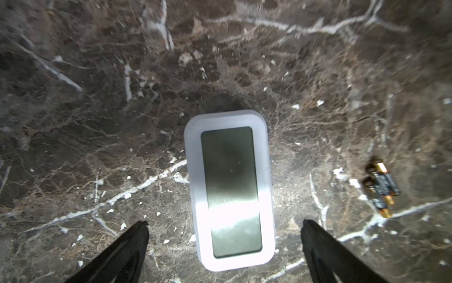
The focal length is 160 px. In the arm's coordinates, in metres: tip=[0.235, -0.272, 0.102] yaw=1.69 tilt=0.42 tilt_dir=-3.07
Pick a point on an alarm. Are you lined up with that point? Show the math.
Alarm: at (230, 191)
Where the gripper would land: (220, 194)
Error right in the picture ≈ 0.008 m
Error up in the picture ≈ 0.002 m
Picture right, in the arm's axes = (cos(yaw), sin(yaw)) = (cos(1.69), sin(1.69)) = (-0.119, 0.993)
Picture up, in the arm's axes = (-sin(yaw), cos(yaw)) = (-0.993, -0.119)
Move = error right × picture right + error up × picture up = 0.008 × (-0.119, 0.993) + 0.002 × (-0.993, -0.119) = (-0.003, 0.008) m
Goal = tip + move = (0.235, -0.272) + (-0.003, 0.008) = (0.232, -0.264) m
Distance to move = √((-0.003)² + 0.008²) = 0.009 m
Lined up (within 0.02 m)? 0.009 < 0.02, so yes
